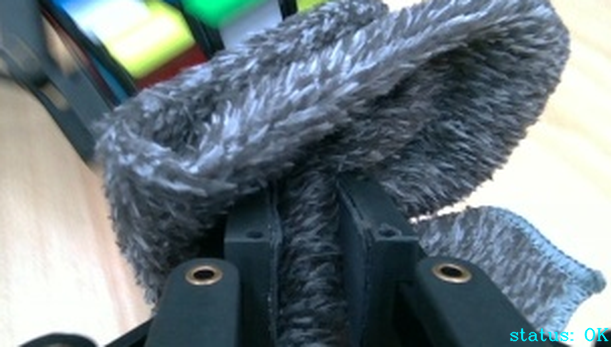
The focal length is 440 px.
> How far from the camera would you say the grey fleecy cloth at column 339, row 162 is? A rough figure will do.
about 11 cm
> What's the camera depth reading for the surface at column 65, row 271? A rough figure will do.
about 19 cm
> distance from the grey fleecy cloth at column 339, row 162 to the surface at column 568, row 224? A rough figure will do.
about 18 cm
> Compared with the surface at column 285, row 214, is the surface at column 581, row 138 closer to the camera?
no
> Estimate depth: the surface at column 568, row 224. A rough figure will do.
about 23 cm
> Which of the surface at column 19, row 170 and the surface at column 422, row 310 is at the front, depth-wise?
the surface at column 422, row 310
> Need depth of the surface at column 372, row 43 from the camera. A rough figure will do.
about 9 cm
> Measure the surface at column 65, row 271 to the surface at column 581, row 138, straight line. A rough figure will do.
about 29 cm
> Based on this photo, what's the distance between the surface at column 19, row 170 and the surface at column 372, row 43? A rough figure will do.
about 21 cm
